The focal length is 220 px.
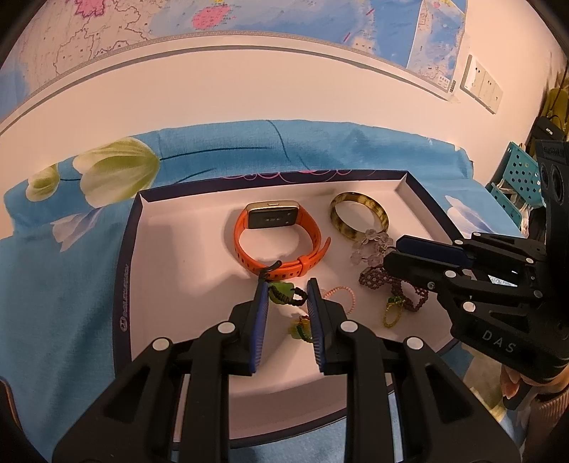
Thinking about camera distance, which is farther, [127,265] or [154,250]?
[154,250]

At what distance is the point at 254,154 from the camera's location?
0.246 meters

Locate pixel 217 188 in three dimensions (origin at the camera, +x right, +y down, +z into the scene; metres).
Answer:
(-0.060, -0.036, 0.183)

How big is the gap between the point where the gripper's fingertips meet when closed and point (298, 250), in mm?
49

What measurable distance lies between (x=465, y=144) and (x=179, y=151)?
2.080 ft

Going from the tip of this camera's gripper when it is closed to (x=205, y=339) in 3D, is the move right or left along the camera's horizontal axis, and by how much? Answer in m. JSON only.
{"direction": "left", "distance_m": 0.030}

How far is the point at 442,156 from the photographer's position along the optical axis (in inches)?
14.22

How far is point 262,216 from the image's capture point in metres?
0.173

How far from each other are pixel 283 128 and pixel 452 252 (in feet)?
0.730

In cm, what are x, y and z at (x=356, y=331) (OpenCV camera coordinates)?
(2.7, 3.9, 7.5)

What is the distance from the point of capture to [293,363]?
118mm

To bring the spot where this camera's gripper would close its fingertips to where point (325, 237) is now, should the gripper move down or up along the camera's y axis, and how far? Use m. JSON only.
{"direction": "up", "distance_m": 0.029}

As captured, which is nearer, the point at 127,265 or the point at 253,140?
the point at 127,265

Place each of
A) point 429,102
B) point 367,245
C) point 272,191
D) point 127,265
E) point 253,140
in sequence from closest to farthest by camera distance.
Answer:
point 127,265 → point 367,245 → point 272,191 → point 253,140 → point 429,102

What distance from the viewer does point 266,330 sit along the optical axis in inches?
5.14

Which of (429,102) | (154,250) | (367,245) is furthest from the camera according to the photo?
(429,102)

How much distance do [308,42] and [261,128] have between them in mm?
125

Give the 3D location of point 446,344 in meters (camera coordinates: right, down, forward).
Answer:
(0.135, 0.096, 0.128)

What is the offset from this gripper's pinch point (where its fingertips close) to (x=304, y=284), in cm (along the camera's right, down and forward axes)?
(1.3, 0.5, 2.5)

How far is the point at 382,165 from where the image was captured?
0.322 m

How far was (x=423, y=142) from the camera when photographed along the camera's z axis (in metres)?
0.331

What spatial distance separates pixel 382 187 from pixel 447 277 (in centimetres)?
17.1

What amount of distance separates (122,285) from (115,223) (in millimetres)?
89

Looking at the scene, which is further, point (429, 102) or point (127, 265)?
point (429, 102)

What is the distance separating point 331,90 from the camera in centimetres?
24.0

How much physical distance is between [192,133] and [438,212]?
294 mm

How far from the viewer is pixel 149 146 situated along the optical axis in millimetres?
201
